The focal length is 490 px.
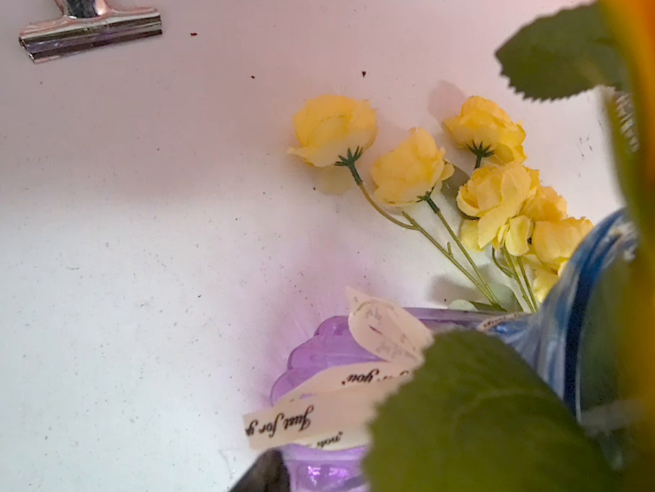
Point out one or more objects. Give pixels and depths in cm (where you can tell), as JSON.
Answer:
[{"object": "vase wall", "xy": [317, 361]}, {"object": "metal clip", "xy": [86, 12], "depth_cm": 29.5}]

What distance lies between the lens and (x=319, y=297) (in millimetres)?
307

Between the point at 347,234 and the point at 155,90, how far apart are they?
134 mm

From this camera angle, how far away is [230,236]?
30.0 centimetres

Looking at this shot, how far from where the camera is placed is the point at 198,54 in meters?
0.320

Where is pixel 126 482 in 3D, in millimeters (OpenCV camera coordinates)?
(-85, 99, 261)

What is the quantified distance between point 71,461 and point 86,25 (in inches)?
8.02

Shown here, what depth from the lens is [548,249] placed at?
31.9 cm

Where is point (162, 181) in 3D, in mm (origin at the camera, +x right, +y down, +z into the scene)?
(-84, -34, 295)

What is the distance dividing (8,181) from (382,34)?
0.246m

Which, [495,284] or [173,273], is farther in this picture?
[495,284]

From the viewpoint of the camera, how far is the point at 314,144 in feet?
1.021

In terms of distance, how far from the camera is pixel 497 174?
332 millimetres

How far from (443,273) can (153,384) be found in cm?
18.0

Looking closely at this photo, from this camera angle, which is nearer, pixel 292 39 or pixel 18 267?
pixel 18 267

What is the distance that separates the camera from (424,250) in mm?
339

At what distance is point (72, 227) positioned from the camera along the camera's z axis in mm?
277

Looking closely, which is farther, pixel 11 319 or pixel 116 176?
pixel 116 176
